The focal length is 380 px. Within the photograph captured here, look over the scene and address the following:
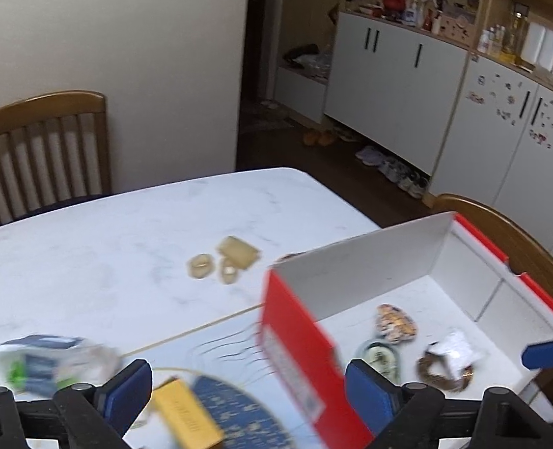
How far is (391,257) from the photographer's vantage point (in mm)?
433

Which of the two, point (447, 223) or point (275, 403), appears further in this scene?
point (447, 223)

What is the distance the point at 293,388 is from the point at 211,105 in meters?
1.209

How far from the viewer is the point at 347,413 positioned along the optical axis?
0.259 m

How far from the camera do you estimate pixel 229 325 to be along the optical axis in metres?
0.404

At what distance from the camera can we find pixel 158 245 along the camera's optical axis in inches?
19.51

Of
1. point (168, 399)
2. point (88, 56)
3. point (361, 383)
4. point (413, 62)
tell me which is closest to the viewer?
point (361, 383)

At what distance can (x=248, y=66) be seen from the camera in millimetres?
3077

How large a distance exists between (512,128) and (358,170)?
3.627 feet

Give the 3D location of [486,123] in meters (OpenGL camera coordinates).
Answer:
(1.105, 0.559, -1.746)

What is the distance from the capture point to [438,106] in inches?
77.43

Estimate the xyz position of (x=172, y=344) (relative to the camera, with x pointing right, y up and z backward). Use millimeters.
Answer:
(-108, -124, -372)

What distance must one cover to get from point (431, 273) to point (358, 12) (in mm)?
2422

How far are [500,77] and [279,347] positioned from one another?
6.292 ft

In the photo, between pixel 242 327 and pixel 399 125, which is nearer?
pixel 242 327

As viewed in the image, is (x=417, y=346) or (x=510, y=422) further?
(x=417, y=346)

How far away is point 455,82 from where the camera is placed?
1824 millimetres

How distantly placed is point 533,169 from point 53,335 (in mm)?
2005

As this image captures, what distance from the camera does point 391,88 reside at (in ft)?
7.224

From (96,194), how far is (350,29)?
200.3 cm

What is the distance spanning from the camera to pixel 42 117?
93.0 cm

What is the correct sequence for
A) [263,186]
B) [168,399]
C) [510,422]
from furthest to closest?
1. [263,186]
2. [168,399]
3. [510,422]

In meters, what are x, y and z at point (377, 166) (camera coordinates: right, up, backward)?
(0.685, 0.405, -2.515)
